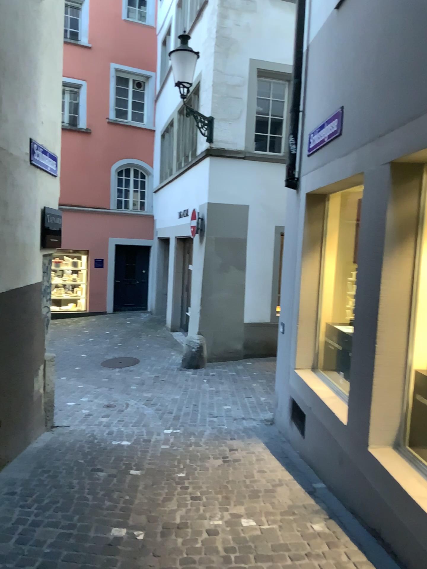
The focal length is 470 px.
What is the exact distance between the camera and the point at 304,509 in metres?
3.08

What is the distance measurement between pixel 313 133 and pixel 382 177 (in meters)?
1.45

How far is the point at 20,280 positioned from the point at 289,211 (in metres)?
2.64

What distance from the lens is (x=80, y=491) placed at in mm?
3330

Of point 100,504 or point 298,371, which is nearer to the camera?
point 100,504

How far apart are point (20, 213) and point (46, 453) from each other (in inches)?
81.8

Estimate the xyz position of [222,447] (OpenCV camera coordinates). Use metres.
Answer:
(0.09, 1.61, 4.51)

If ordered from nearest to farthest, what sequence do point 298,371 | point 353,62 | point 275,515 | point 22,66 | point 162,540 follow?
point 162,540, point 275,515, point 353,62, point 22,66, point 298,371

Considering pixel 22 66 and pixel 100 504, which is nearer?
pixel 100 504

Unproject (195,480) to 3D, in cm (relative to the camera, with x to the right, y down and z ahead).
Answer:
(-13, 156, 364)

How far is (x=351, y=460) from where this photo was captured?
3021mm

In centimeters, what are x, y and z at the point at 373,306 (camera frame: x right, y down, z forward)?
(99, 18, 292)

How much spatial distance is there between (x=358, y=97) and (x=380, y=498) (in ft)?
8.24

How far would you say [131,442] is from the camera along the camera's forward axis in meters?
4.58

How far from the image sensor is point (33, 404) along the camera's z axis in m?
4.48

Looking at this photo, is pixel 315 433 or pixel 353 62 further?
pixel 315 433

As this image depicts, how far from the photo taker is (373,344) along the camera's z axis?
2.94 m

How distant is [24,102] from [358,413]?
342cm

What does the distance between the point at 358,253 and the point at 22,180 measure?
2.73 metres

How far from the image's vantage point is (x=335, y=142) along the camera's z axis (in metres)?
3.60

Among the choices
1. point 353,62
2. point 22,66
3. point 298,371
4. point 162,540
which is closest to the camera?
point 162,540

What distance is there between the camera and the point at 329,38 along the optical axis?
391 cm

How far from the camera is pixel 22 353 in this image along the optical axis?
13.4 feet
